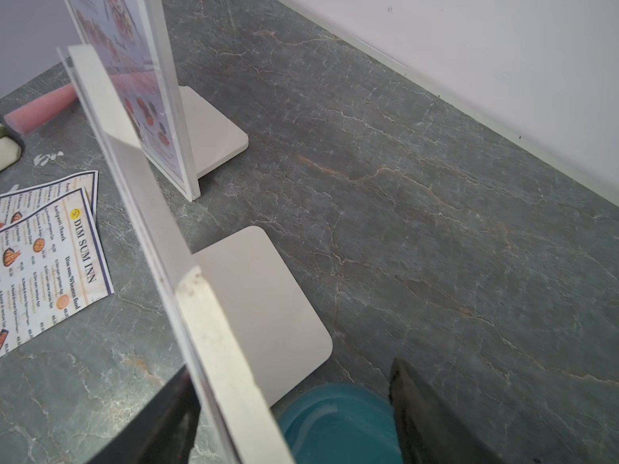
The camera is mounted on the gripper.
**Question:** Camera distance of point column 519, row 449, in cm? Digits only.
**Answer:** 23

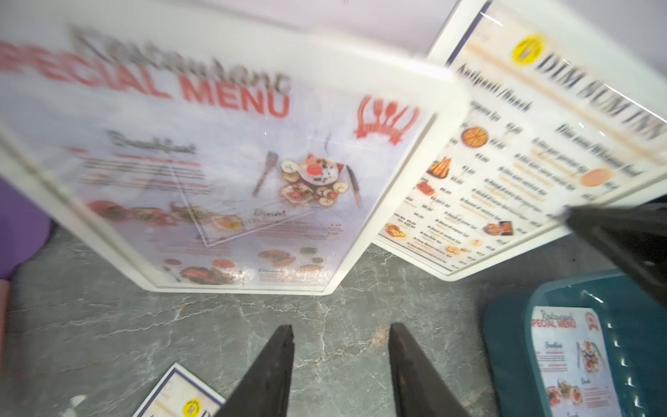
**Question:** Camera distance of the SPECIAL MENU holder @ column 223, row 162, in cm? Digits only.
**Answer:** 9

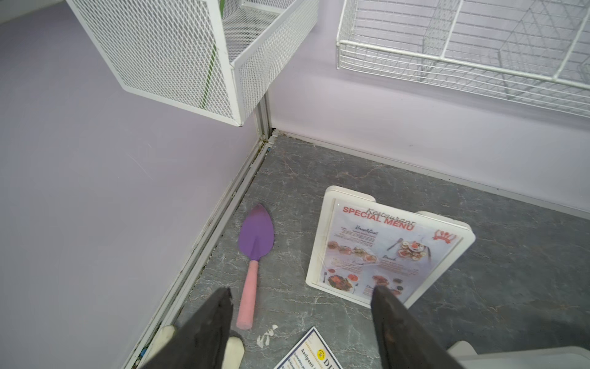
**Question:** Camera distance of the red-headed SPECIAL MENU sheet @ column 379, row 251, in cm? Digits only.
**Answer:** 28

